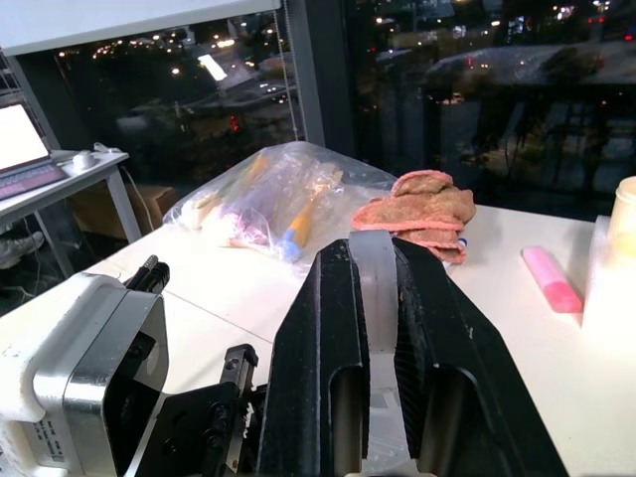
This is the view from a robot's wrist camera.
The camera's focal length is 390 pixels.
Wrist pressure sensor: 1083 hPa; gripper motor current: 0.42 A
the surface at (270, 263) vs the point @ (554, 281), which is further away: the surface at (270, 263)
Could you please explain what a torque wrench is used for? A torque wrench is used to tighten a bolt or nut to a specific torque.
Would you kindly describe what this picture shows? A black gripper is held over a white table with a clear plastic bag of items, a folded cloth and a pink object, in front of large windows.
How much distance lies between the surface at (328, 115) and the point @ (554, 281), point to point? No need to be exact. approximately 787mm
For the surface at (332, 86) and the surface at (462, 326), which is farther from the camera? the surface at (332, 86)
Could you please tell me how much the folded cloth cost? I can't tell its price from a photo.
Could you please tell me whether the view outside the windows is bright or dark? It is dark outside the windows, with small lights scattered about.
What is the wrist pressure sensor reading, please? 1083 hPa.
